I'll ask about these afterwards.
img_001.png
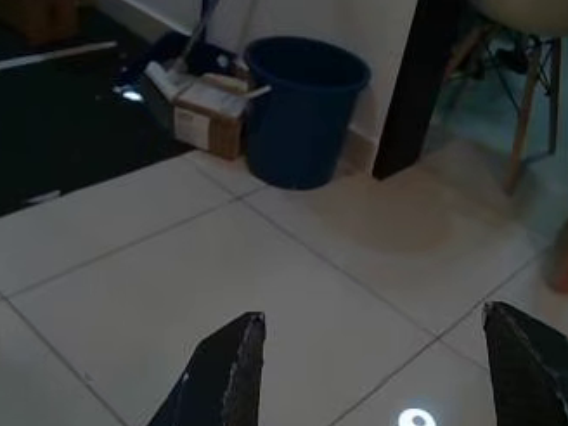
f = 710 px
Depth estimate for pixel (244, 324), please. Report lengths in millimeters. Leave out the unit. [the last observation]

103

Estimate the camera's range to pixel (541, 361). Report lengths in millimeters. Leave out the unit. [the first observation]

82

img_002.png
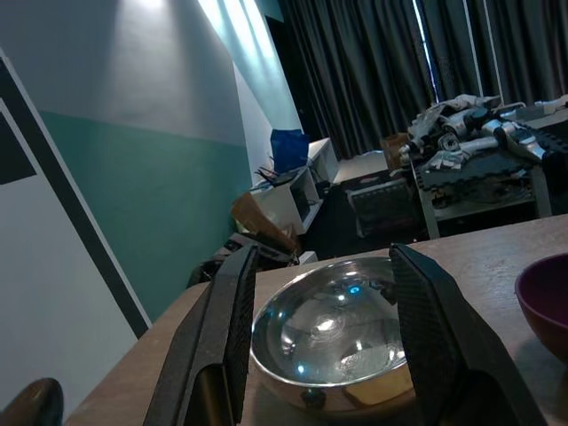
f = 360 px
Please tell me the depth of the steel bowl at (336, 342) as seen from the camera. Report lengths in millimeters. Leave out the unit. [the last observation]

306

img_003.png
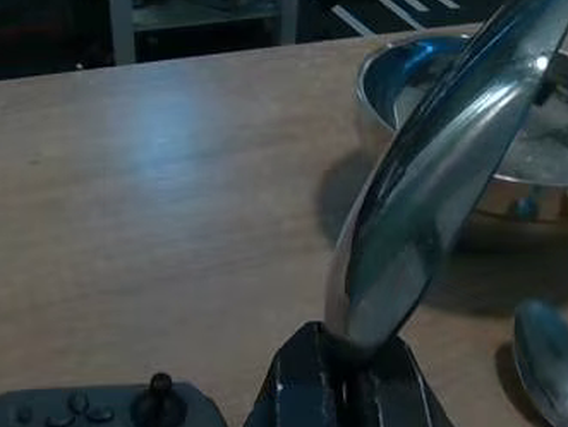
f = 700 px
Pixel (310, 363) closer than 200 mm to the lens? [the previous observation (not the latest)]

No

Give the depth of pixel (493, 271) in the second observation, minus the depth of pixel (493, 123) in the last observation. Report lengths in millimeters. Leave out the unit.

292

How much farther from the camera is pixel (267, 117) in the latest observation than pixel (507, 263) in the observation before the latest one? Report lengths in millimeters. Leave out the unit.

99

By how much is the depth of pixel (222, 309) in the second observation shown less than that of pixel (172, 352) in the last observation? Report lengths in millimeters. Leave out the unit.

239

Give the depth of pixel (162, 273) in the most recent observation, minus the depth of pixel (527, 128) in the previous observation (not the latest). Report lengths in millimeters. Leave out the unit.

-1002

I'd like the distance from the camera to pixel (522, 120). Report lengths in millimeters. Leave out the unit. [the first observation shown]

1698

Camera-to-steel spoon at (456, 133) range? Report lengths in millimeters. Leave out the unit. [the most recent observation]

81

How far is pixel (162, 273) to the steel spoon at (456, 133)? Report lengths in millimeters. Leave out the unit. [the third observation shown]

286

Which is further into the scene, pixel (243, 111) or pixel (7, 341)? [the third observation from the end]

pixel (243, 111)

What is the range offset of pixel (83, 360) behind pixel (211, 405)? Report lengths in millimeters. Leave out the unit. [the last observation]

51

